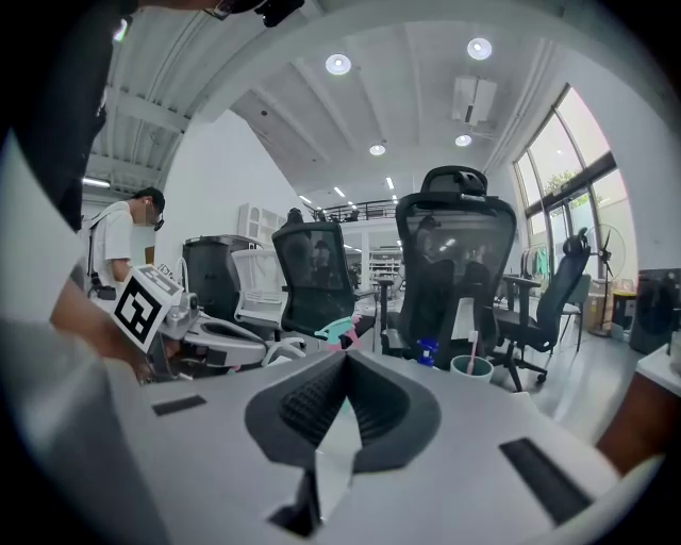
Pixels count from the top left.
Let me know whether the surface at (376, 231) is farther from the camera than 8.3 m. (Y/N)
N.
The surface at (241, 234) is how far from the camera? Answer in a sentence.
That's 2.36 m.
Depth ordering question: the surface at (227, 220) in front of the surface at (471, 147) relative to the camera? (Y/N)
Y.
